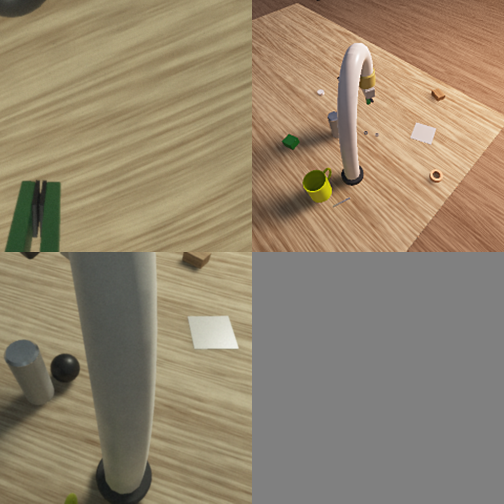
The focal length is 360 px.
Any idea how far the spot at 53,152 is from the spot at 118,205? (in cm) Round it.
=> 8 centimetres
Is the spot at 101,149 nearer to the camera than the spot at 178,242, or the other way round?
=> the spot at 101,149
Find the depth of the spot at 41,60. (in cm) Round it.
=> 25 centimetres
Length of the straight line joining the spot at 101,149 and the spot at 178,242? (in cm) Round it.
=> 13 centimetres
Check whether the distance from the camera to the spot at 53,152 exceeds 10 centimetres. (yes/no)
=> yes
